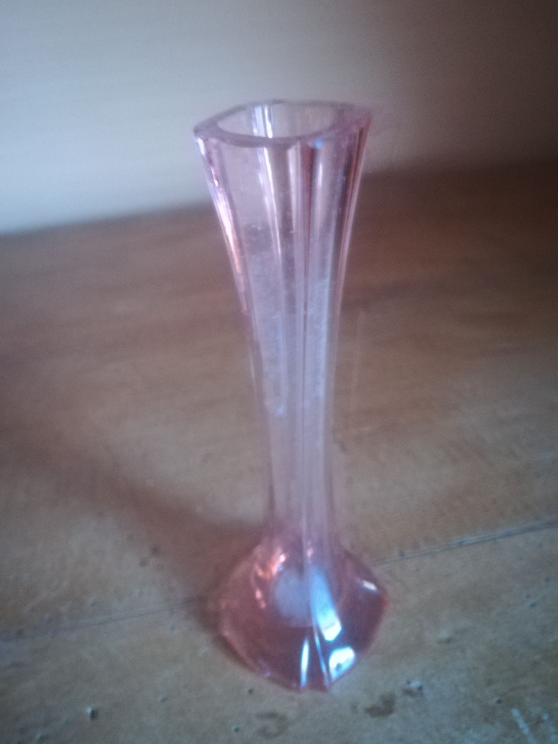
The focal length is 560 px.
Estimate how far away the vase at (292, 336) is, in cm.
18.5
